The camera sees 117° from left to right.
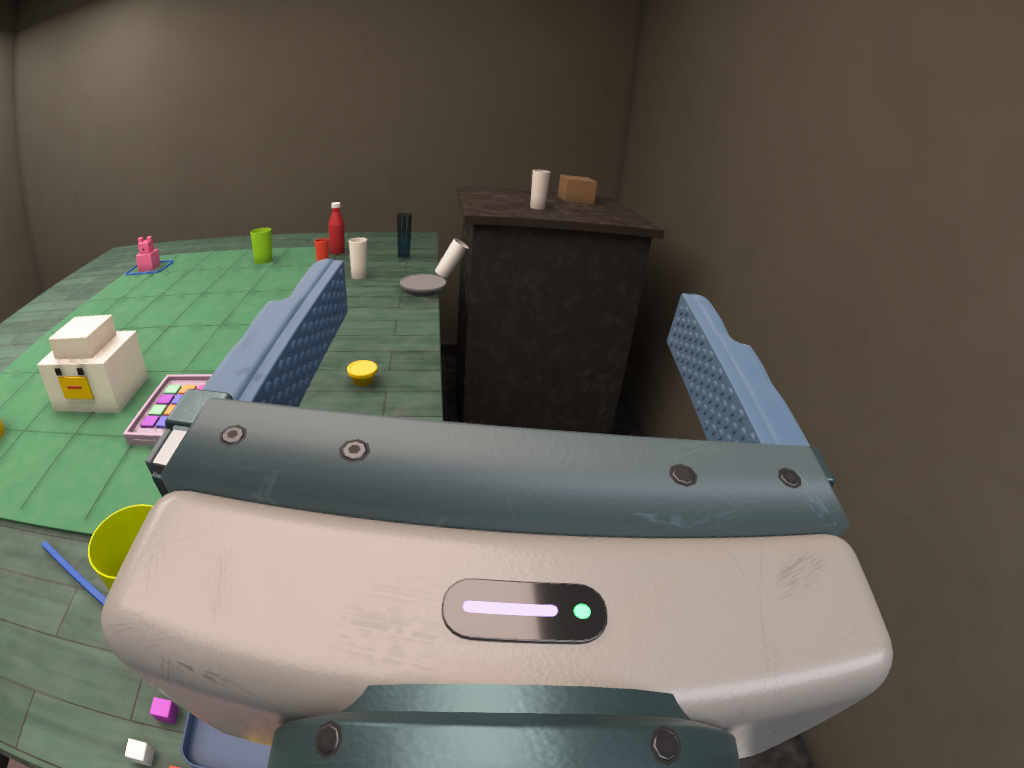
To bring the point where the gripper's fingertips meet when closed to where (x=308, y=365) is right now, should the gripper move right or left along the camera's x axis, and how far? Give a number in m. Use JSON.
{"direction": "left", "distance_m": 0.056}

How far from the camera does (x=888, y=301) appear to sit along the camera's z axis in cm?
88.7

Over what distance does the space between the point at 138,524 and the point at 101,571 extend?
75 millimetres

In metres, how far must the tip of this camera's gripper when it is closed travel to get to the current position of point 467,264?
1.591

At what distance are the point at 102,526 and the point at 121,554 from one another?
4.8 cm

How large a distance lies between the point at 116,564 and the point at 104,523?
2.12 inches

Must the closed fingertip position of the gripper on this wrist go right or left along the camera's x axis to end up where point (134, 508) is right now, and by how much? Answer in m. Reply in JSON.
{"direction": "left", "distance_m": 0.411}

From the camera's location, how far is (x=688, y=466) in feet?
0.249

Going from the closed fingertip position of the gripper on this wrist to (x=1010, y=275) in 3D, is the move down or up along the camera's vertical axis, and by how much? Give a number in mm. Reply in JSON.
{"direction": "up", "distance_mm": 167}

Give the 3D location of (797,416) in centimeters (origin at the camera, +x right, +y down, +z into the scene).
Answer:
(78.6, 8.9, 122.1)

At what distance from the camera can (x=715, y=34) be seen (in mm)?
1428

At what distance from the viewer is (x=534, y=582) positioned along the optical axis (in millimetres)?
56

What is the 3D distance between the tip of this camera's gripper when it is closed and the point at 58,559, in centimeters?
82.5

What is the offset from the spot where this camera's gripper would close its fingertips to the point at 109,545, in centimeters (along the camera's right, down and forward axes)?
(-44.0, 20.4, 24.0)

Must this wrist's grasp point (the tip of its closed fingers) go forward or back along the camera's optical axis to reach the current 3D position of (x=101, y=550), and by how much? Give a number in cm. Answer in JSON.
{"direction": "forward", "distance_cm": 22.4}

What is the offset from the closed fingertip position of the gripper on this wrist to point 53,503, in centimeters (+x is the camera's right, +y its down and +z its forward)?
(-79.2, 23.4, 42.7)

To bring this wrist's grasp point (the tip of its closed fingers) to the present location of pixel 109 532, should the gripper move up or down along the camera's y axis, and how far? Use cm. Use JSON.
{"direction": "down", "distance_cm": 18.9}

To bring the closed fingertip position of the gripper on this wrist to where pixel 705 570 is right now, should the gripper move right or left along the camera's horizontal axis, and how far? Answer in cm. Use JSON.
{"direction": "right", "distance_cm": 2.5}

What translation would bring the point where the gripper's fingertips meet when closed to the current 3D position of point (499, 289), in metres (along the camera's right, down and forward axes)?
(-0.041, -0.282, 1.456)

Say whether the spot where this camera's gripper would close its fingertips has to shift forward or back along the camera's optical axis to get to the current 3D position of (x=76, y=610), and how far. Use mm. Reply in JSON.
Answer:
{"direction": "forward", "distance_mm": 295}
